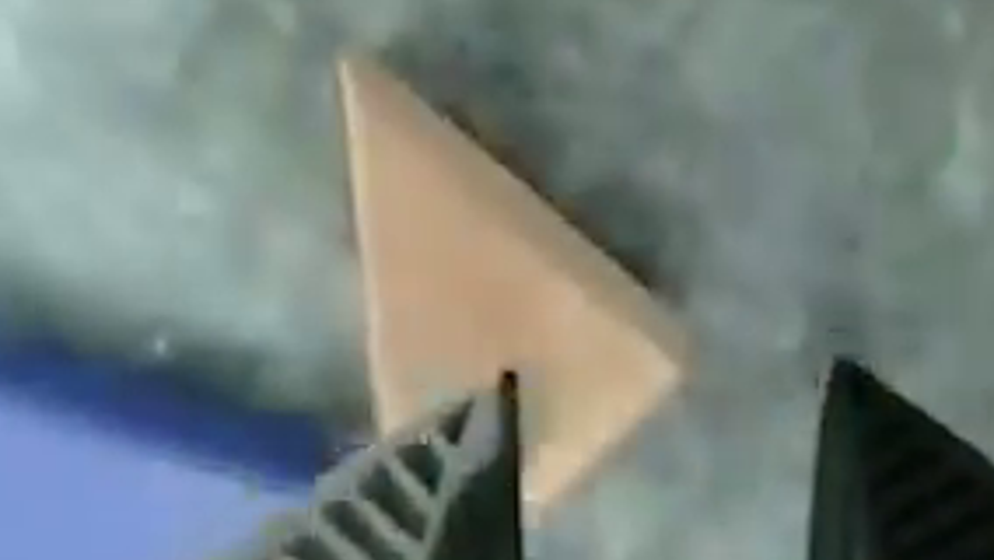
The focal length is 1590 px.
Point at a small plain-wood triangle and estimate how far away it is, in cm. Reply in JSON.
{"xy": [484, 285], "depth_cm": 11.7}
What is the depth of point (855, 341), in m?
0.126
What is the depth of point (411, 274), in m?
0.117
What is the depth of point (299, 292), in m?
0.123
